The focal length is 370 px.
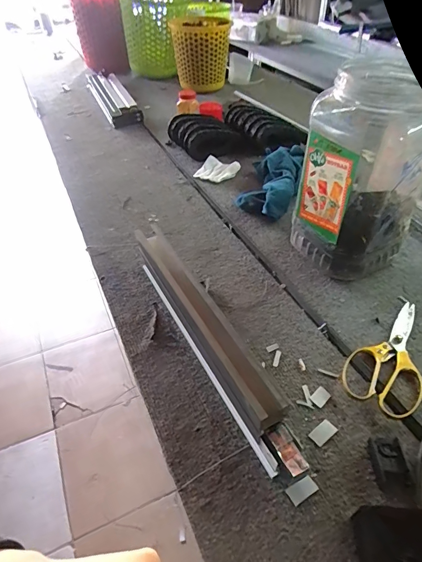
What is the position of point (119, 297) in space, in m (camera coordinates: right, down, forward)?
(-0.140, 0.025, 0.570)

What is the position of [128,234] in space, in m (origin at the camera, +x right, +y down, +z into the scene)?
(-0.148, -0.084, 0.667)

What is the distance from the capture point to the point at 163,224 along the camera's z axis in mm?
701

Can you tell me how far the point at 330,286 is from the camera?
571 millimetres

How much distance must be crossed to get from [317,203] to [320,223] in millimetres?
33

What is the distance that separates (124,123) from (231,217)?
52.9 cm

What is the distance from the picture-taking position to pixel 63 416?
148.5 centimetres

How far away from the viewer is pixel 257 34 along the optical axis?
200.5 cm

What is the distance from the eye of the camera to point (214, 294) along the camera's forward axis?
1.851ft

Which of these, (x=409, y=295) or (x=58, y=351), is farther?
(x=58, y=351)

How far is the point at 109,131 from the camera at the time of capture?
1.025m

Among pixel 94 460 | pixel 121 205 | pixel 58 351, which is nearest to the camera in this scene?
pixel 121 205

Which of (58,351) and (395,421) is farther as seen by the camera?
(58,351)

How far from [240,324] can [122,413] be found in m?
1.139

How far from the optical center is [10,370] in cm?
164.4

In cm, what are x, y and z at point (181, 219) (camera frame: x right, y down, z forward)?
(-5.5, -11.6, 70.4)

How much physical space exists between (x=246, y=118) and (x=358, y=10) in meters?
1.496

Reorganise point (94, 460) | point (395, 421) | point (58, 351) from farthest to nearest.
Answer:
1. point (58, 351)
2. point (94, 460)
3. point (395, 421)

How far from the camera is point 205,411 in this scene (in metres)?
0.433

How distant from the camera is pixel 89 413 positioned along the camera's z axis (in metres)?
1.493

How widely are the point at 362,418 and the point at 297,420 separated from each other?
0.241 feet

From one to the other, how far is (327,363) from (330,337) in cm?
4.3

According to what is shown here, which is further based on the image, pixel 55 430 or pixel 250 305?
pixel 55 430
